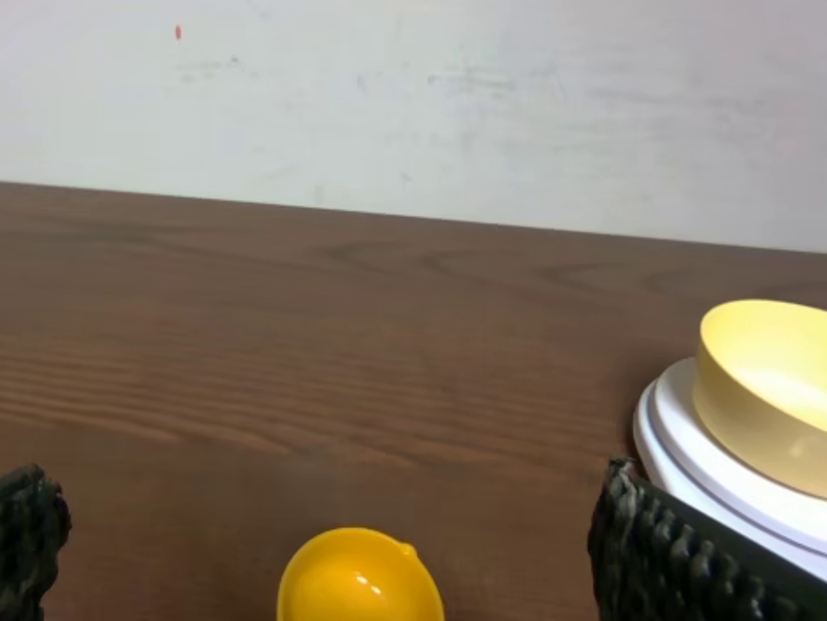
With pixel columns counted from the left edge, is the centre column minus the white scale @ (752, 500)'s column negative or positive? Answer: negative
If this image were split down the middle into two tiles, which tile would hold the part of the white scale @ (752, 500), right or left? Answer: right
